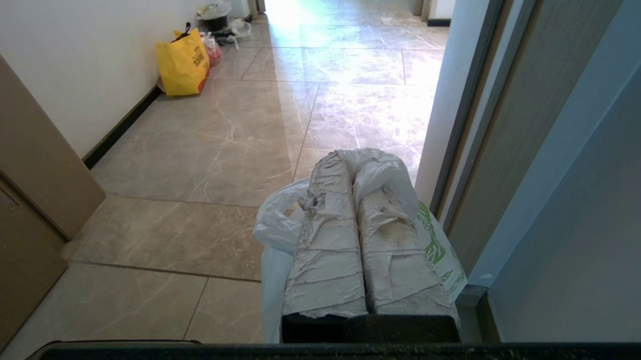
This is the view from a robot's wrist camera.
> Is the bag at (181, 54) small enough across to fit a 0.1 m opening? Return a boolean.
False
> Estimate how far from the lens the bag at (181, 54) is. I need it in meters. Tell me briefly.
I'd estimate 1.43 m.
